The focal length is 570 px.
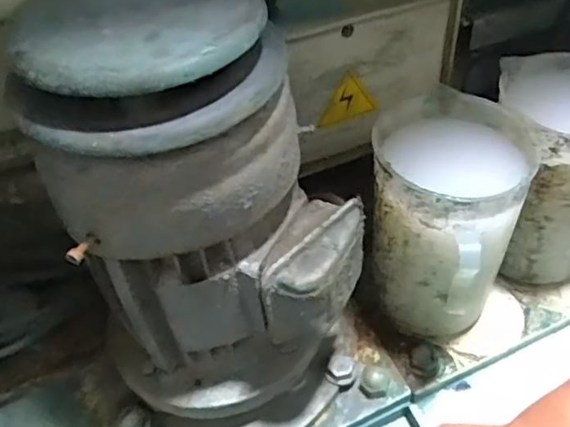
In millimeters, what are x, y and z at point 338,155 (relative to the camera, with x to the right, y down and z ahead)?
(58, -63, 614)

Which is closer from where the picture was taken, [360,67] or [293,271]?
[293,271]

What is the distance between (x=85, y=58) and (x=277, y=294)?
0.186 metres

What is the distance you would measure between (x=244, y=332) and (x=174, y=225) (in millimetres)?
134

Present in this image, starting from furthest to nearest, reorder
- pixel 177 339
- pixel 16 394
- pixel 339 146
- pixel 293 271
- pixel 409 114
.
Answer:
pixel 339 146 → pixel 16 394 → pixel 409 114 → pixel 177 339 → pixel 293 271

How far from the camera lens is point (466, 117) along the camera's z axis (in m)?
0.493

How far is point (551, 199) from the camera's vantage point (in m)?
0.484

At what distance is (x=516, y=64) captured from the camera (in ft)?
1.695

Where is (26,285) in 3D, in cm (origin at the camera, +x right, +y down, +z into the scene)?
(-24.0, 6.7, 55.5)

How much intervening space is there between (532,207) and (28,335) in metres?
0.455

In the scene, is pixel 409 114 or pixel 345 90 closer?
pixel 409 114

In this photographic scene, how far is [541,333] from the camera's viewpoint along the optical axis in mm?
551

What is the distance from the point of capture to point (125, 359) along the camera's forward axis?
48.1 cm

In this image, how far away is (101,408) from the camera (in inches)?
20.83

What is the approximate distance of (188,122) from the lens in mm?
294

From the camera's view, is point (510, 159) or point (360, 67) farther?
point (360, 67)

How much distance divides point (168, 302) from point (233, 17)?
194 mm

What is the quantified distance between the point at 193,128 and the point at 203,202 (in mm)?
50

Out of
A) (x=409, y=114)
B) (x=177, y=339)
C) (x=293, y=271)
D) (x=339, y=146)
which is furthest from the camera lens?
(x=339, y=146)

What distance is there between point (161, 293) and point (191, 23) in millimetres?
176

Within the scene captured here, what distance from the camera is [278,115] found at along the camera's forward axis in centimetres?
33.9

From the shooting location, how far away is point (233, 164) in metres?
0.323

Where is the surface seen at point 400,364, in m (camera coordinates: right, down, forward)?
(0.108, 0.141, 0.534)
